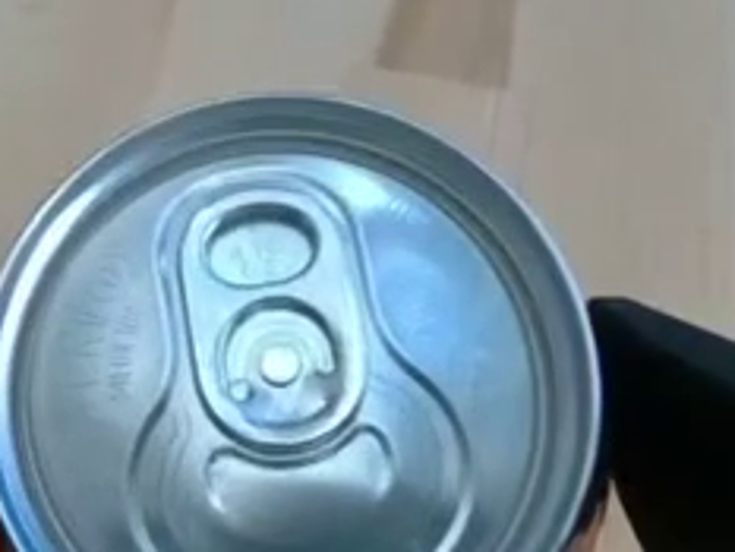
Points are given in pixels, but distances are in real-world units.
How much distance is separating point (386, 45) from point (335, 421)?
6.63 inches

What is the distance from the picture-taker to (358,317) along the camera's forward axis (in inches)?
3.76

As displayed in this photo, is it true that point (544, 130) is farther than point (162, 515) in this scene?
Yes

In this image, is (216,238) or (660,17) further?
(660,17)

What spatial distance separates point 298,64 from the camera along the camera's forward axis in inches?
9.46

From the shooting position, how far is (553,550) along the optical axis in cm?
9.0

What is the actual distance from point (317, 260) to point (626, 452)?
34 millimetres

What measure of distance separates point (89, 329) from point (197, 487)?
0.057 feet

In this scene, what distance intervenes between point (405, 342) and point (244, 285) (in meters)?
0.016

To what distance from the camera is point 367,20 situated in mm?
246

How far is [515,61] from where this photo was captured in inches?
9.67

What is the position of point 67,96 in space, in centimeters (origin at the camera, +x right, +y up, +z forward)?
(-7.1, 4.2, 23.3)

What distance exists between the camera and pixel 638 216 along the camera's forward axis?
0.235 m

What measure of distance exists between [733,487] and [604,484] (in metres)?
0.012

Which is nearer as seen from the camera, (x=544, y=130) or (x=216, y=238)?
(x=216, y=238)

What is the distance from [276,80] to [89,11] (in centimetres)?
5.1

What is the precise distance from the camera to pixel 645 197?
0.775ft

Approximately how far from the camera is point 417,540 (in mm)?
90

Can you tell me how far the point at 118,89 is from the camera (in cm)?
23.4

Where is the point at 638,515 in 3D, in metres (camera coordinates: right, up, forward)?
(0.024, -0.022, 0.102)

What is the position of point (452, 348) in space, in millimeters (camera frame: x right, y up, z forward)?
(7, -6, 97)
